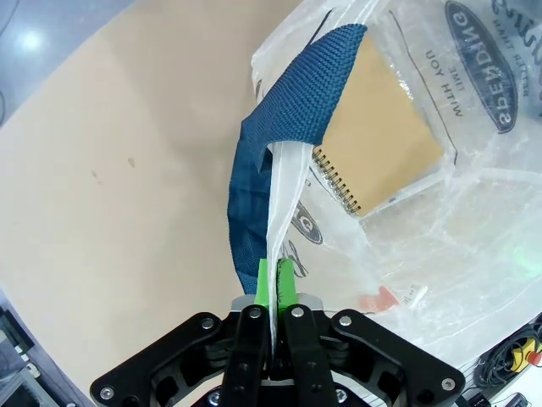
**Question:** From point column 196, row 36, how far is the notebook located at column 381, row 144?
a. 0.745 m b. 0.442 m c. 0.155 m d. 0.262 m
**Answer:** d

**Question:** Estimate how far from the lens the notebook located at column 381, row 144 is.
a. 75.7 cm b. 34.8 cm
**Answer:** b

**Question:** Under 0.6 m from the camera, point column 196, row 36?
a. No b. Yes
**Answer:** b

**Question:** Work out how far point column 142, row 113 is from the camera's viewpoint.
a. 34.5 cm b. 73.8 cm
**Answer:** a

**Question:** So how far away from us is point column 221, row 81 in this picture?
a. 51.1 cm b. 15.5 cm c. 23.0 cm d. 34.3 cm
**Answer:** d

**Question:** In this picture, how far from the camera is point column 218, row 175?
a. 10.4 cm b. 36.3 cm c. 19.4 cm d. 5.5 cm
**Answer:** b

